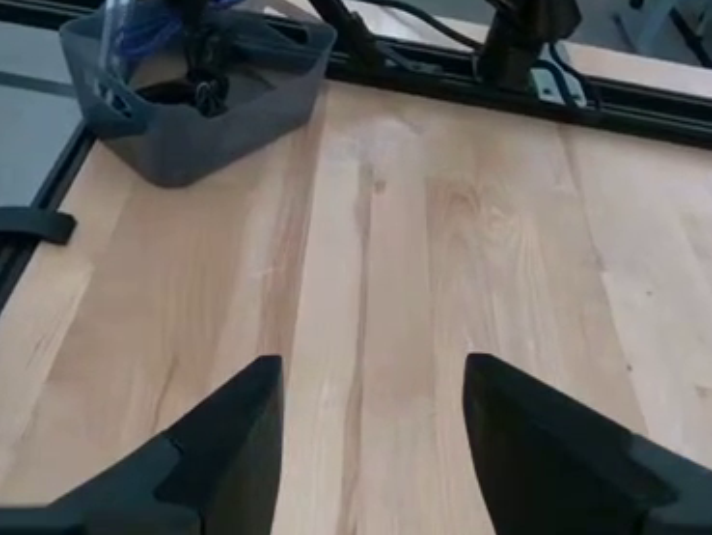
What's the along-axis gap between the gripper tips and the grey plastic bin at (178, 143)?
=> Around 362 mm.
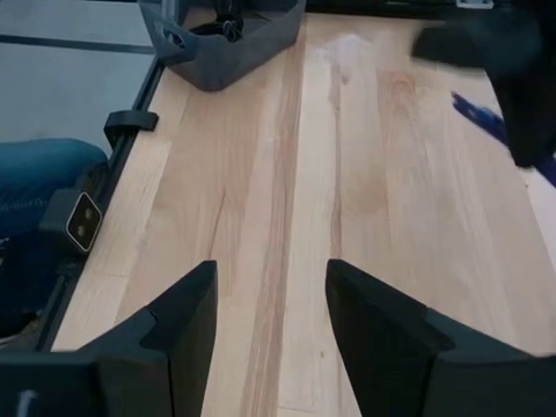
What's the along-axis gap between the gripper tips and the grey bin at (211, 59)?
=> Around 368 mm.
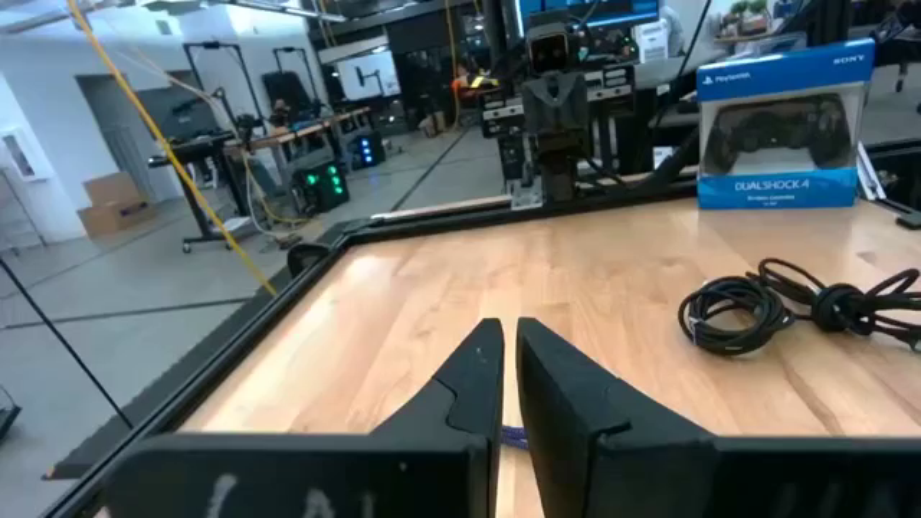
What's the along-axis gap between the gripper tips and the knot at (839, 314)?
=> Around 214 mm.
